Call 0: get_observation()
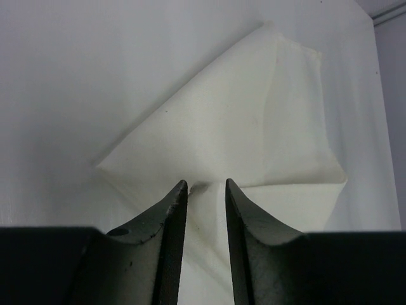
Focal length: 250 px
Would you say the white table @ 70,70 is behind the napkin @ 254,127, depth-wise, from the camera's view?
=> No
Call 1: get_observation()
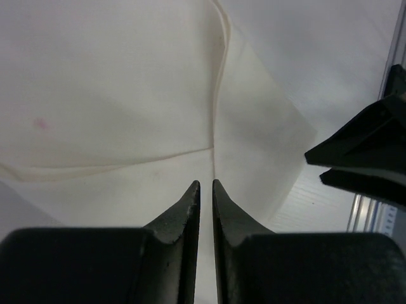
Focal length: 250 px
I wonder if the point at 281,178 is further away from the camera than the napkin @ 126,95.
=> Yes
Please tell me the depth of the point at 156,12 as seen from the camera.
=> 21.8cm
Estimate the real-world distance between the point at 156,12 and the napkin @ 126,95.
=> 8.0cm
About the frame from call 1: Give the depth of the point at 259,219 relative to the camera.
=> 28.7cm
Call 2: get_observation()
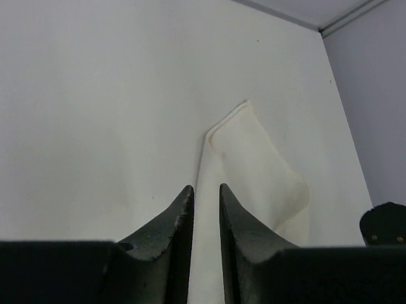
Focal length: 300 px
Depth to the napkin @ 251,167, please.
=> 48.4cm
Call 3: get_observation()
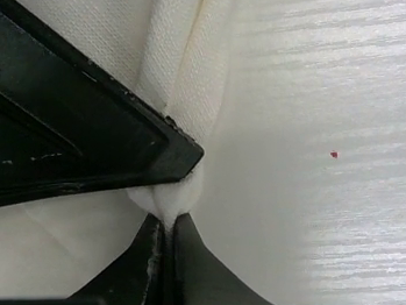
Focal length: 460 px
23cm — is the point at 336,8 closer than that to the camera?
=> Yes
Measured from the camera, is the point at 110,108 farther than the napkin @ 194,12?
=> No
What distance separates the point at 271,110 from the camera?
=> 14.9cm
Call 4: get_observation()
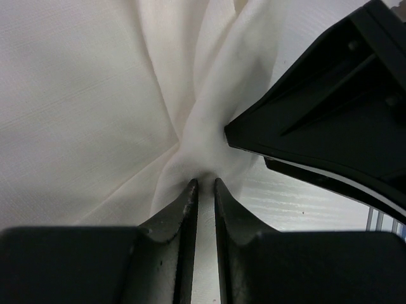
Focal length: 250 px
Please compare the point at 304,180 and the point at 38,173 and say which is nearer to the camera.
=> The point at 38,173
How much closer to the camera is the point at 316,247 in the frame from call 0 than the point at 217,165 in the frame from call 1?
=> 22.2cm
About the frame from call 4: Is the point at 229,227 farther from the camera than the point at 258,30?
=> No
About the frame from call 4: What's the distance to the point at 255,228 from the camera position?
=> 7.7cm
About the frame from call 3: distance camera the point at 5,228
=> 16.6cm
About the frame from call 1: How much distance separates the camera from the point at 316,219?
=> 33.8cm
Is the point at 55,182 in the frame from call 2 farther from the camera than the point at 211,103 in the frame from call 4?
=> Yes
